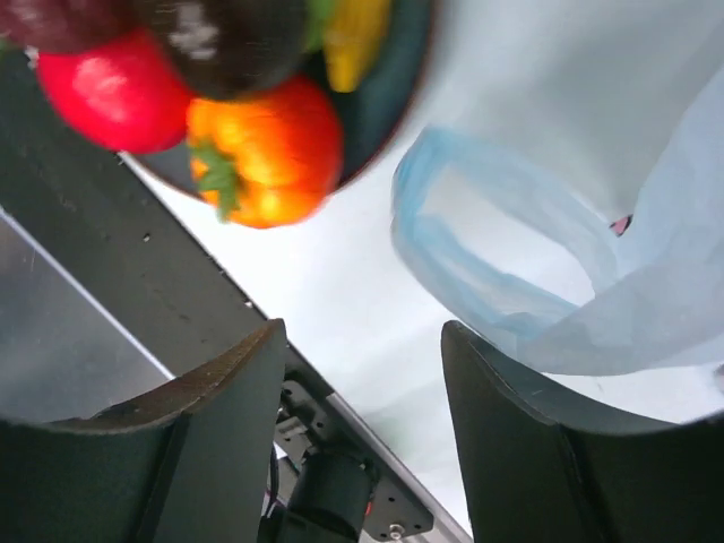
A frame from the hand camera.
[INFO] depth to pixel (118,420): 7 centimetres
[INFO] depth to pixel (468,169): 25 centimetres
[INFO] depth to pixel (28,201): 34 centimetres
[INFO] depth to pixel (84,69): 20 centimetres
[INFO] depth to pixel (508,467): 8 centimetres
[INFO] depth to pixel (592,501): 6 centimetres
